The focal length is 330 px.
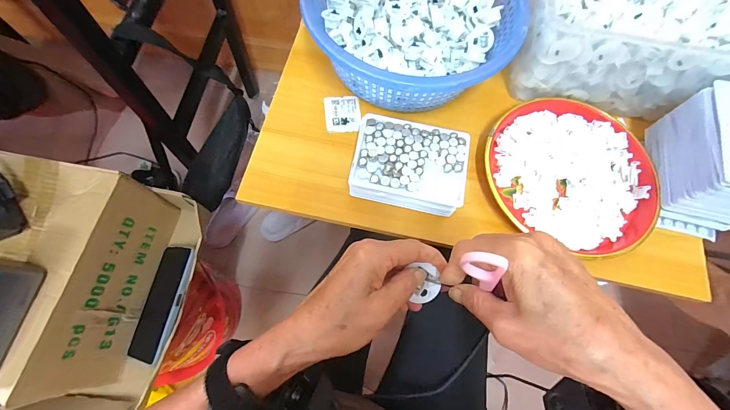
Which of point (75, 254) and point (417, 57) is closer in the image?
point (75, 254)

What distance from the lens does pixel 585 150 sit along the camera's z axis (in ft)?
1.477

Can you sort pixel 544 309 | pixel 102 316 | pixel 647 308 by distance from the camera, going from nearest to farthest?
pixel 544 309 < pixel 102 316 < pixel 647 308

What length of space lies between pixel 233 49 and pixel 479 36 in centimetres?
70.8

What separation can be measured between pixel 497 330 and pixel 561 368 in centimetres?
3.6

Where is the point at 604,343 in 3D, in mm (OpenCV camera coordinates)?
(122, 70, 168)

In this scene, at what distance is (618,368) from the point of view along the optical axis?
164mm

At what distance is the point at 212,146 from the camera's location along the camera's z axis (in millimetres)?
710

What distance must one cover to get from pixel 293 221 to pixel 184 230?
340 mm

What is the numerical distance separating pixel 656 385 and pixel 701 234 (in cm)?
40.1

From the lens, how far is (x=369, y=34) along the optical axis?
447mm

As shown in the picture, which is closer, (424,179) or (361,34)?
(424,179)

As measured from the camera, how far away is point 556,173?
0.440 meters

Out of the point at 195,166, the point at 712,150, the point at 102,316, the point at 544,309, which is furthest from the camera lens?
the point at 195,166

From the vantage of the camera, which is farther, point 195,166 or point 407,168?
point 195,166

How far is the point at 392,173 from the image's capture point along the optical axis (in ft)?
1.244

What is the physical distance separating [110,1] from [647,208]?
0.785m

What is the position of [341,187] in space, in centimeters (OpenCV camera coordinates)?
(-3.2, -2.3, 44.6)

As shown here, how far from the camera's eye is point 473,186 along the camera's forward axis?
0.438 metres

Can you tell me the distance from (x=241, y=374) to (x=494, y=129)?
0.392 meters

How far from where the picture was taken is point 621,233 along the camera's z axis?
415 mm

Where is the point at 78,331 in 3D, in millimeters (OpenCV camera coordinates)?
(-336, 149, 389)

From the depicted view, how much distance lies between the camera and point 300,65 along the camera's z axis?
0.487 metres
